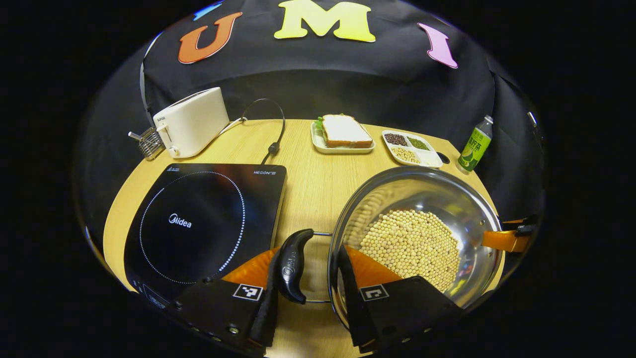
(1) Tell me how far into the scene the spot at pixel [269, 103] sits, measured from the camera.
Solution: ~456 mm
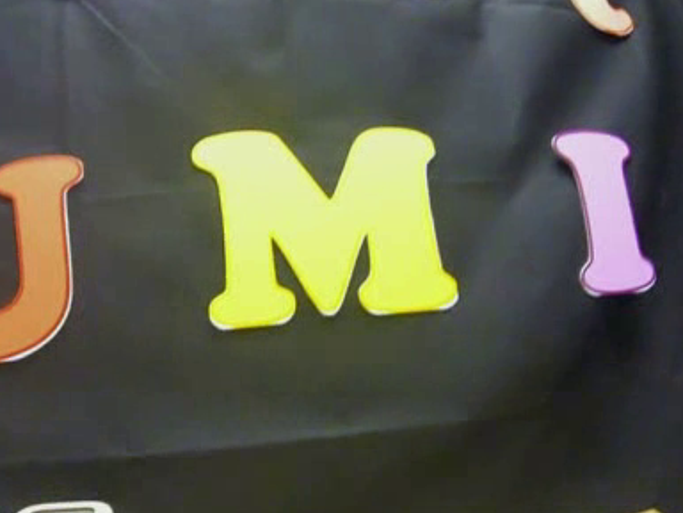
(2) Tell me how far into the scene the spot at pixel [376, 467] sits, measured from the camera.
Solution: ~696 mm
